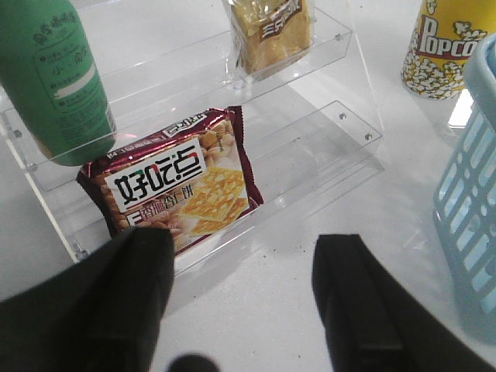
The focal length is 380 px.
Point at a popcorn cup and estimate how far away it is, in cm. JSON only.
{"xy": [442, 47], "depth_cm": 47.9}
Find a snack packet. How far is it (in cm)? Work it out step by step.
Position in the image: (174, 191)
Endpoints: (105, 219), (247, 157)
Span in pixels = sqrt((247 - 105)**2 + (219 - 157)**2) = 155 px
Real span ~ 13.7 cm
Distance = focal length * real span / span in pixels = 380 * 13.7 / 155 = 33.6 cm
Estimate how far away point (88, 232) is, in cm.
39.5
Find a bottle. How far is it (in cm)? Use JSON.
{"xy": [50, 77], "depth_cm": 25.9}
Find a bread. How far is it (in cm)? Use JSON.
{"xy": [271, 31], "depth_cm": 35.1}
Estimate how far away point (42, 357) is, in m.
0.061
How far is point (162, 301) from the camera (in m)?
0.101
